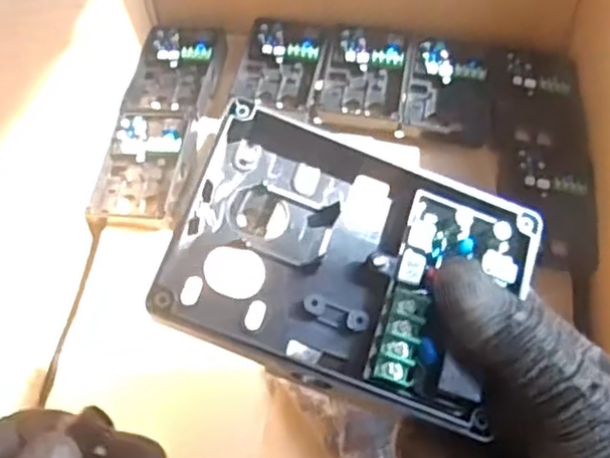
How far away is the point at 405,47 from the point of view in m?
0.766

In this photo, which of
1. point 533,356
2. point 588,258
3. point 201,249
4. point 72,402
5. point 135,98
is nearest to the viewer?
point 533,356

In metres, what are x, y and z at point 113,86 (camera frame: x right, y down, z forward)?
(-0.192, -0.143, 0.717)

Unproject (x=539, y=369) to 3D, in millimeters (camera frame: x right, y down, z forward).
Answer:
(73, 44, 228)

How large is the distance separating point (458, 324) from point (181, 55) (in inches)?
23.83

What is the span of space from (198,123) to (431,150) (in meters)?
0.241

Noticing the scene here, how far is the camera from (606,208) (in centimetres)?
66.7

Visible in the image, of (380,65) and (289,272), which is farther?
(380,65)

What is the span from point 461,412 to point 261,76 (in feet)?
1.886

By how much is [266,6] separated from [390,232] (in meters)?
0.576

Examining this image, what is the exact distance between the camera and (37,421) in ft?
0.891

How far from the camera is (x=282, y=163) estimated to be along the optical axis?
27.7 cm

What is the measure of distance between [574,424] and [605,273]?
47.1 cm

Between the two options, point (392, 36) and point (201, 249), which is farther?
point (392, 36)

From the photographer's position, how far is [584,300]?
0.685m

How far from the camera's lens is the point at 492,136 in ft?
2.419

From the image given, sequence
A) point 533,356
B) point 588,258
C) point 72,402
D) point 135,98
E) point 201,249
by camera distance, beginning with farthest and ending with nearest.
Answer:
point 135,98 → point 588,258 → point 72,402 → point 201,249 → point 533,356

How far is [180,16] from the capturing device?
78.9 centimetres

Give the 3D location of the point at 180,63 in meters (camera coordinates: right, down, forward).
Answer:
(-0.134, -0.178, 0.773)

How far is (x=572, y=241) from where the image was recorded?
27.20 inches

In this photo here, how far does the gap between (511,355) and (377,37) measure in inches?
23.21

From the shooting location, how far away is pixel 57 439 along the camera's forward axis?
9.67 inches

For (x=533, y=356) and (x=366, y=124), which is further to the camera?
(x=366, y=124)
